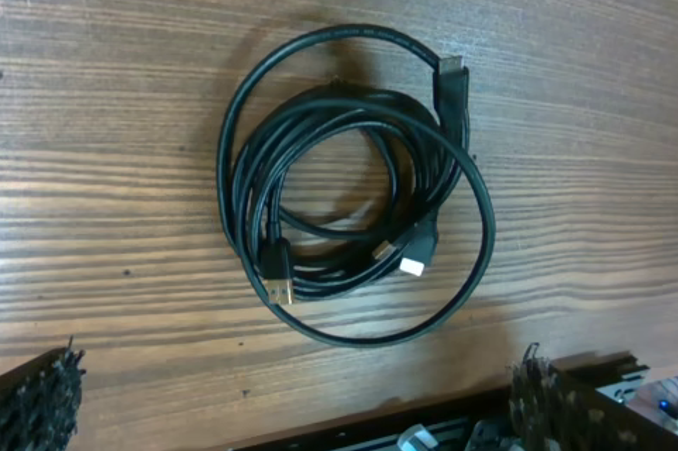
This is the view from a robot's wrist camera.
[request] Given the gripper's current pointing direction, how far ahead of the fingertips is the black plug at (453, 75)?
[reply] around 140 mm
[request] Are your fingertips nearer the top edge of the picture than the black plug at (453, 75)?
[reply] no
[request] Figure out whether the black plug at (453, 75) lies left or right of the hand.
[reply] right
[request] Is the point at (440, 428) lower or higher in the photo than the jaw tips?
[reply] lower
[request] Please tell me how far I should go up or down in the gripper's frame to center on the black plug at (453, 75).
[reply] up: 40 mm
